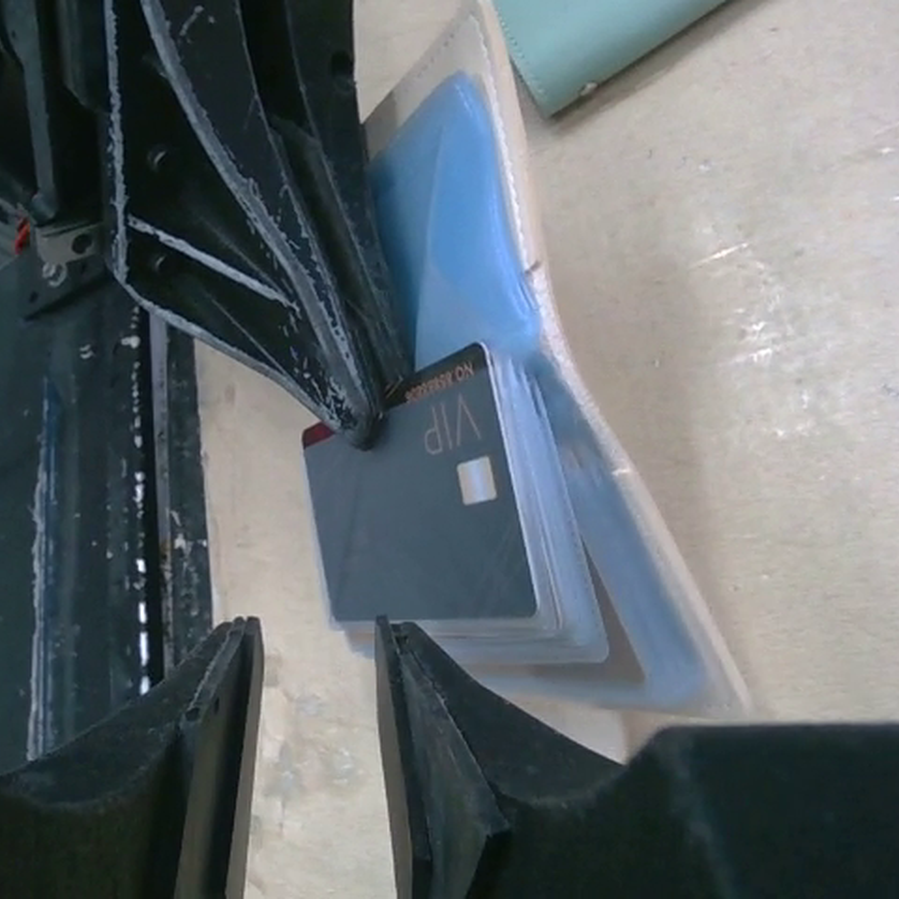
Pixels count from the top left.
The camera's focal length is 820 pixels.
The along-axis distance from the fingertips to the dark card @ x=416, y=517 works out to 4.3 centimetres.
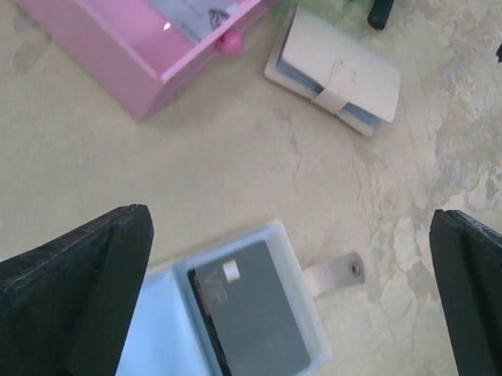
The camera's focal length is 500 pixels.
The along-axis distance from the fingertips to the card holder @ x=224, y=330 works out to 3.3 centimetres.
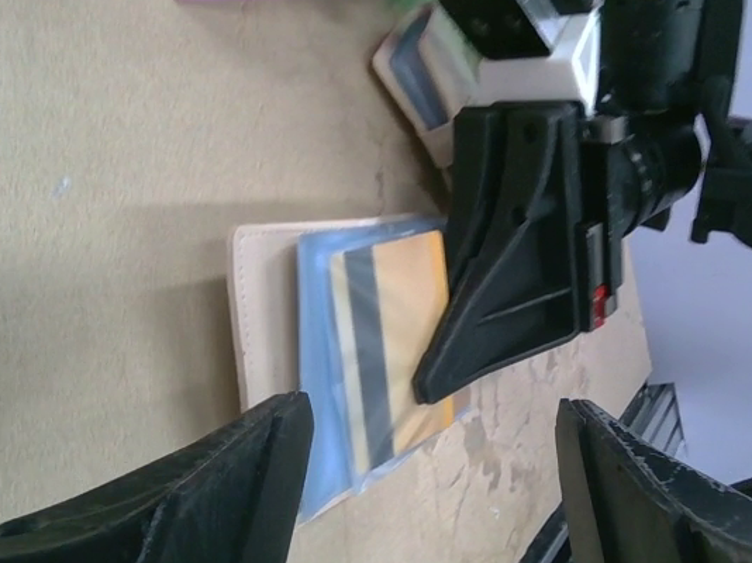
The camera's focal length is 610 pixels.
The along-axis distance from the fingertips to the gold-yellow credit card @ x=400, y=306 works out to 7.2 centimetres.
